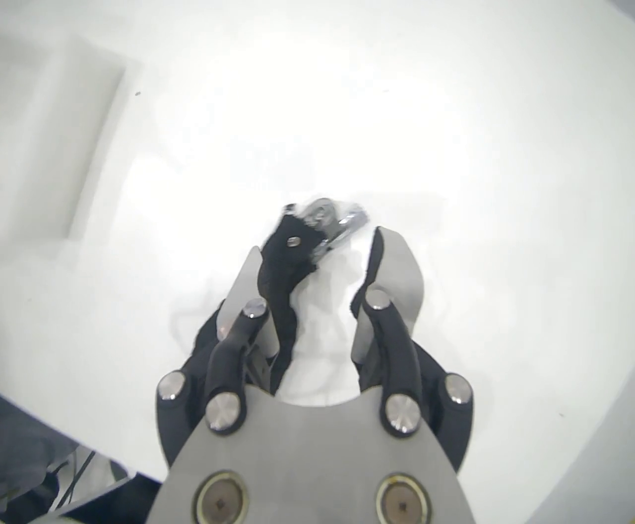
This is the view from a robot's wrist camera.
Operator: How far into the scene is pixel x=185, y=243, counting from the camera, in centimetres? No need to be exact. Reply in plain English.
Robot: Pixel x=185, y=243 appears at a camera distance of 19 cm.
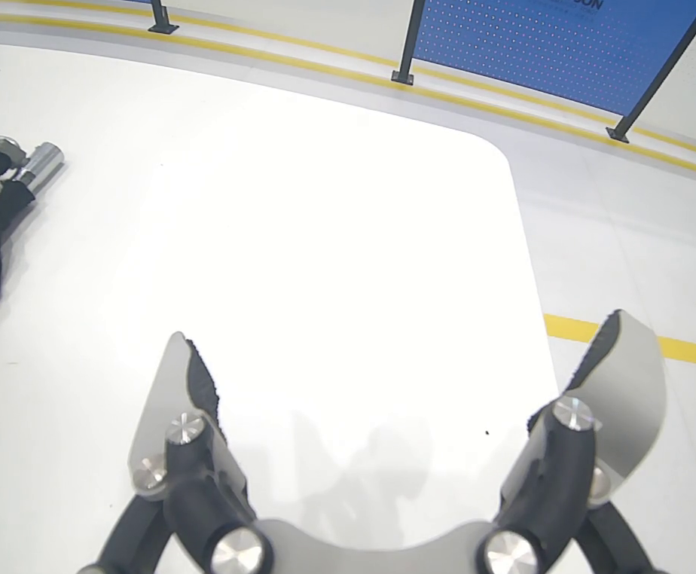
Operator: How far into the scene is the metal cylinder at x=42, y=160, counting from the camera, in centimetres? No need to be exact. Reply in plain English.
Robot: The metal cylinder at x=42, y=160 appears at a camera distance of 30 cm.
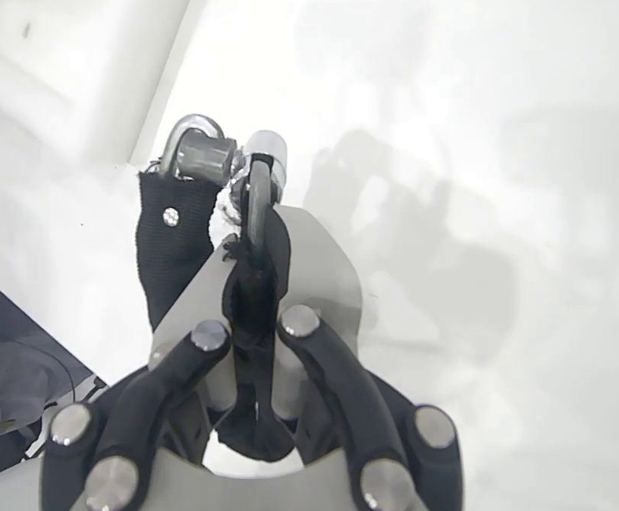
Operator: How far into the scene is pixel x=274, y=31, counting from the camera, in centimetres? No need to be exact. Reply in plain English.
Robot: Pixel x=274, y=31 appears at a camera distance of 21 cm.
